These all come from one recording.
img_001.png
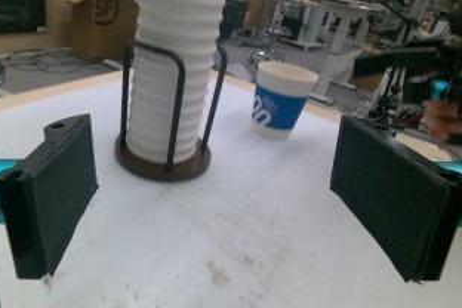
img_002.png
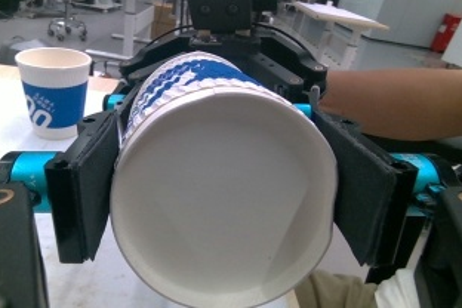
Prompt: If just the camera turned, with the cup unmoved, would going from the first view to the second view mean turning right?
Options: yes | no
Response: yes

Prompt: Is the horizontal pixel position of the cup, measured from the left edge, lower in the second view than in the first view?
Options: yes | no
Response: yes

